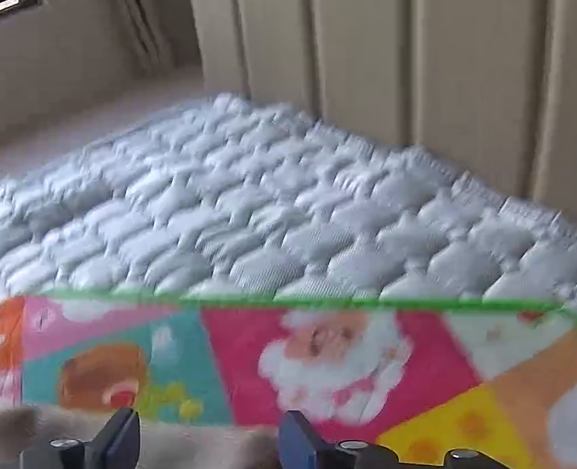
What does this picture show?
It shows a colourful cartoon-patterned sheet in front of a pale quilted bed, seen from just behind a gripper's dark fingertips.
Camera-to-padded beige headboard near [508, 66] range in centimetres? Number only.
53.6
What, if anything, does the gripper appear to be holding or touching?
Its dark fingertips are next to a soft, greyish-beige surface, but it isn't clear whether they are touching or gripping it.
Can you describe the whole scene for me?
A pale, quilted surface like a mattress cover stretches across the middle of the view, with a beige panelled surface rising behind it. In front is a brightly coloured sheet with a green edge and cartoon pictures in patches of pink, teal, yellow and orange. Dark gripper tips and something soft and greyish-beige show along the bottom.
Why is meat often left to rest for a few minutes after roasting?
Resting helps the meat keep more of its juices when it is sliced.
